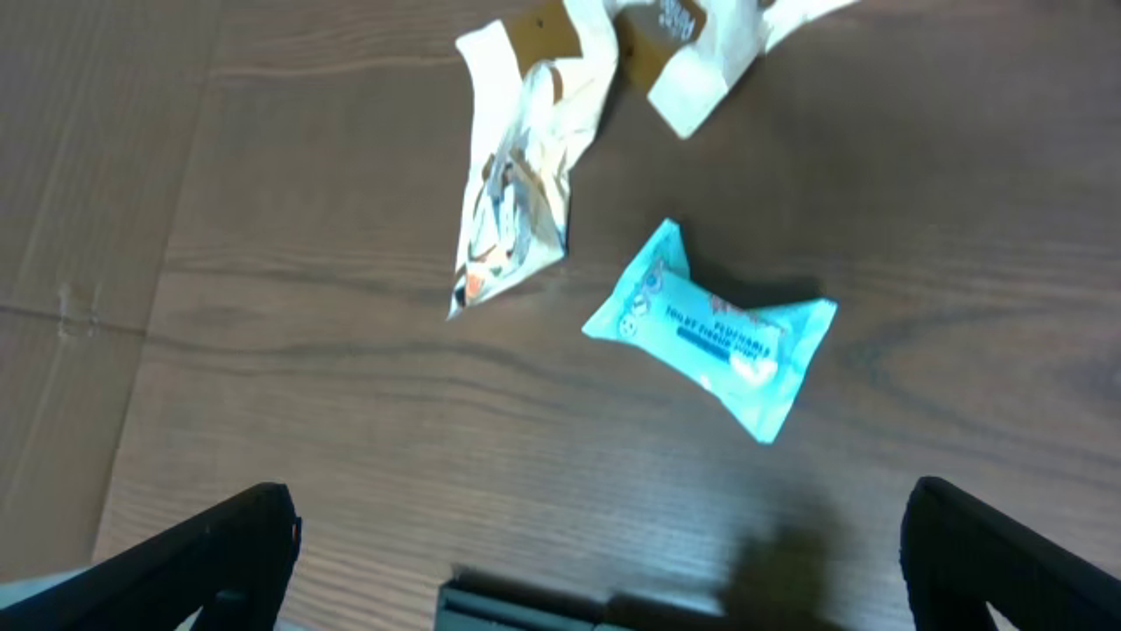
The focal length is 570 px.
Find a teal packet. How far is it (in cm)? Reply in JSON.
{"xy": [710, 330], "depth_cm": 31.4}
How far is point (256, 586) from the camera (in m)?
0.086
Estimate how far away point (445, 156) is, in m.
0.446
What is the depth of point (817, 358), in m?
0.335
